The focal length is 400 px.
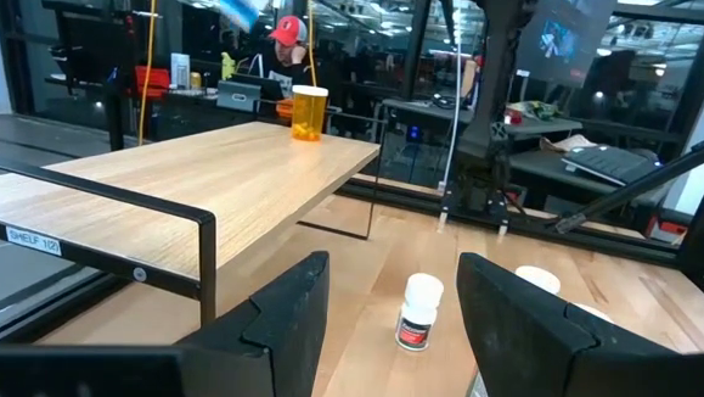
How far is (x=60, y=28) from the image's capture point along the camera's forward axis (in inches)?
81.53

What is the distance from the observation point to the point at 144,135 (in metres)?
2.51

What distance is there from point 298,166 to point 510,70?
42.9 cm

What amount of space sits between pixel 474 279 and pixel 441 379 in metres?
0.29

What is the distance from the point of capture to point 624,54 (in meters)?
2.79

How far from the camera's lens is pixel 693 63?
105.36 inches

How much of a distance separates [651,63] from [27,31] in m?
5.00

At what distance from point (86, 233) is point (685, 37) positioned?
362.8 centimetres

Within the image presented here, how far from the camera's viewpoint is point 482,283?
0.285 ft

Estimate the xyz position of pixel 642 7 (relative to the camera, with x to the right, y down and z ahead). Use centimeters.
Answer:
(202.7, -132.7, 269.3)

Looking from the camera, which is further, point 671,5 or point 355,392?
point 671,5

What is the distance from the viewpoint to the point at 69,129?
3.54 metres

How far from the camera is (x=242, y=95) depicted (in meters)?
2.06

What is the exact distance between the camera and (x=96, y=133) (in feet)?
11.59

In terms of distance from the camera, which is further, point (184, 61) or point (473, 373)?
point (184, 61)

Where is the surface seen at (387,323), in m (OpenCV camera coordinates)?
(0.037, 0.130, 0.409)

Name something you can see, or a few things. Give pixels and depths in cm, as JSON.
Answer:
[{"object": "small white bottle", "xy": [420, 312], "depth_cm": 36.3}]

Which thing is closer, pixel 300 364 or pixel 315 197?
pixel 300 364
